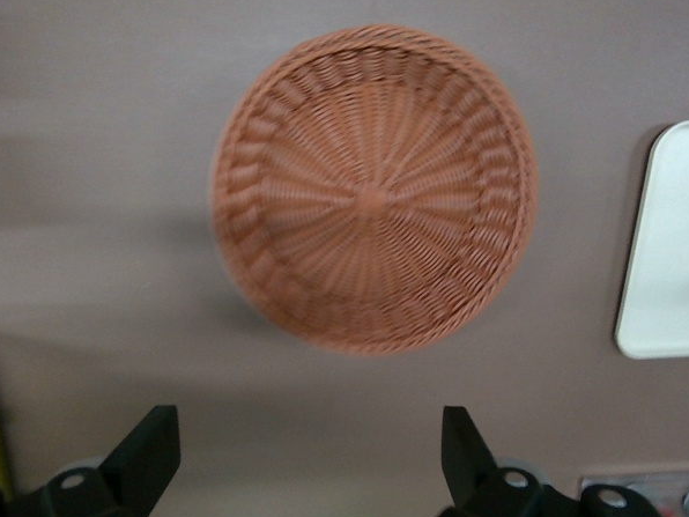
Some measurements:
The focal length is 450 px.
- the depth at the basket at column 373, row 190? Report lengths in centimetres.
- Maybe 44.2 cm.
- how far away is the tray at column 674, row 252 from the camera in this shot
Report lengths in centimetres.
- I'd say 49.7 cm.
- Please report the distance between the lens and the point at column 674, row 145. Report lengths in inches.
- I'd estimate 18.3 in.
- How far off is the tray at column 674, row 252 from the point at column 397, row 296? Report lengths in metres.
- That's roughly 0.320 m.
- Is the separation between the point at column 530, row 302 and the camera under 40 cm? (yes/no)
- No
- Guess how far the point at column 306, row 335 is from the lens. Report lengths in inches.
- Somewhere near 17.0 in.
